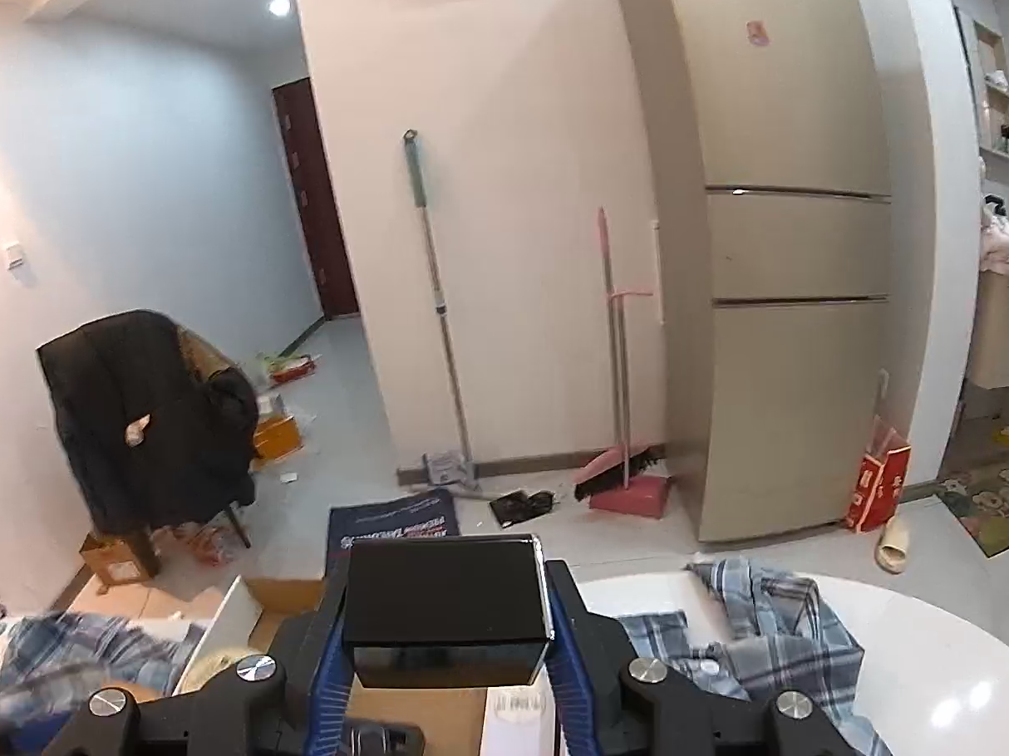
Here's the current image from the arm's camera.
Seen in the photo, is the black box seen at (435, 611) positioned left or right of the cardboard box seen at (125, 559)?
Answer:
Right
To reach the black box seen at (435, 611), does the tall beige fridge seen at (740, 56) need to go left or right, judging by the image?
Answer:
Left
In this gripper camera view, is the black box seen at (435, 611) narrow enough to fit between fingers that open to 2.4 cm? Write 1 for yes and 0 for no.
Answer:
0
